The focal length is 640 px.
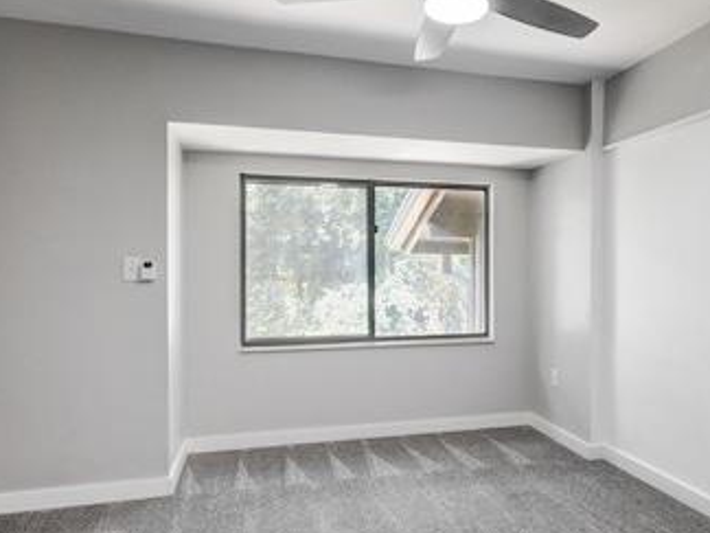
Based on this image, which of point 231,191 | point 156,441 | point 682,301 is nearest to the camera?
point 682,301

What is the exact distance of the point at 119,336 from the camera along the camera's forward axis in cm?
366

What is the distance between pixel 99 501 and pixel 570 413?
2851 mm

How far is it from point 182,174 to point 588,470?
3230 mm

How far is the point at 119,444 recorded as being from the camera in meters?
3.65

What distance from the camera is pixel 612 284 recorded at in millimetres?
3813

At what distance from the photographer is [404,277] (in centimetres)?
490

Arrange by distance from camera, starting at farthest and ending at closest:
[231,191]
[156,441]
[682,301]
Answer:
[231,191], [156,441], [682,301]

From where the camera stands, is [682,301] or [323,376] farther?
[323,376]

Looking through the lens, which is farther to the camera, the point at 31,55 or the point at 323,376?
the point at 323,376

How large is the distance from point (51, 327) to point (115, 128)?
3.54ft

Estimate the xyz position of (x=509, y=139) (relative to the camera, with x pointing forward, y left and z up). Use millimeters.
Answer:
(3986, -1005, 817)

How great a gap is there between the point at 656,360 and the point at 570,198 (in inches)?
53.1

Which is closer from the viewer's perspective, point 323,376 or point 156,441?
point 156,441

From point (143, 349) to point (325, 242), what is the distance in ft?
5.14

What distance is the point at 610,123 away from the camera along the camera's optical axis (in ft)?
12.5

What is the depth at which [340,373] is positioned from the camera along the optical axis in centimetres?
467

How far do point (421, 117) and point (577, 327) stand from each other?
1733 millimetres

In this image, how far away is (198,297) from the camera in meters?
4.55

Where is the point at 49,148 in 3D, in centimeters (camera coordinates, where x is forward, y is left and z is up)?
(361, 150, 60)

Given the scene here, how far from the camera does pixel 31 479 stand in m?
3.59

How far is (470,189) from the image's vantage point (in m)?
4.94

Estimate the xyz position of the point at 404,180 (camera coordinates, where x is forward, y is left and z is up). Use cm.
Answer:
(479, -40, 64)
